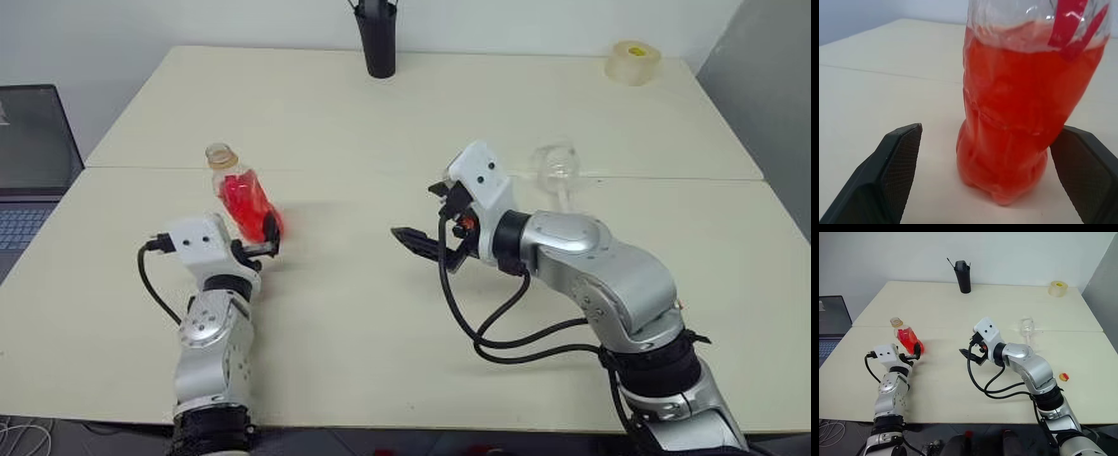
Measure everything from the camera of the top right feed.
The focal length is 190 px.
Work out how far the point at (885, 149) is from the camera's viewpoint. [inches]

2.6 inches

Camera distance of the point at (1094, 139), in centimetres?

7.2 centimetres

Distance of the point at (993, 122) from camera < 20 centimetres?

Yes

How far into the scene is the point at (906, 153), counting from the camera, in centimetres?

7.7 centimetres

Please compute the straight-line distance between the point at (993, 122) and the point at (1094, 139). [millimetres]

40 millimetres

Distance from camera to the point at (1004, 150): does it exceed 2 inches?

Yes

